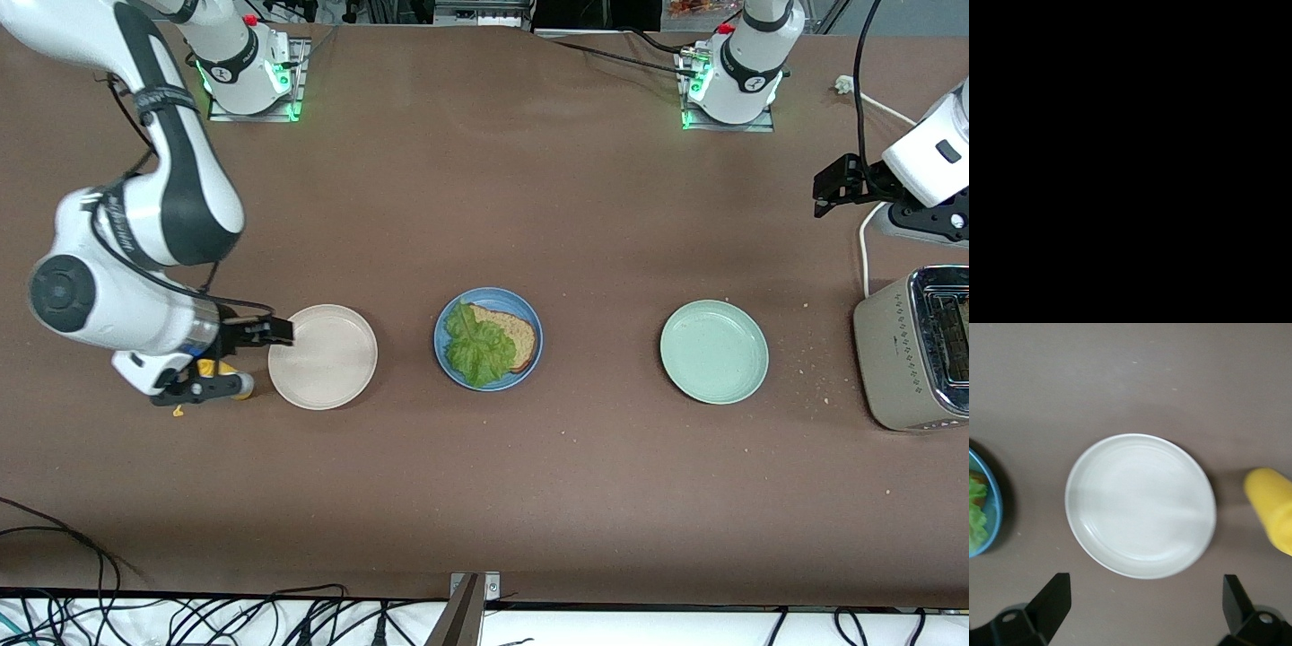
How much space is there between your fingertips and the yellow mustard bottle at (1289, 514)?
approx. 4.5in
